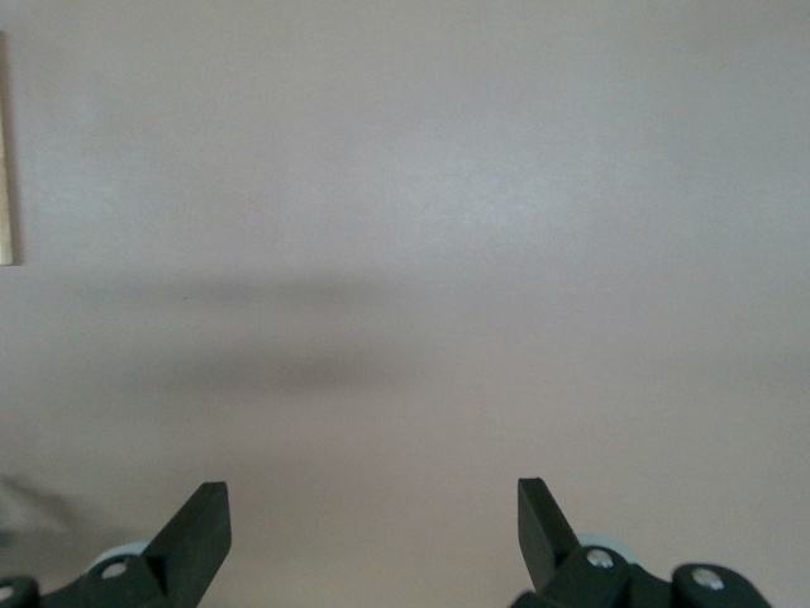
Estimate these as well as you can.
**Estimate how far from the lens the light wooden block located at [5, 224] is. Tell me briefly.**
The distance between the lens and the light wooden block located at [5, 224] is 52.1 centimeters.

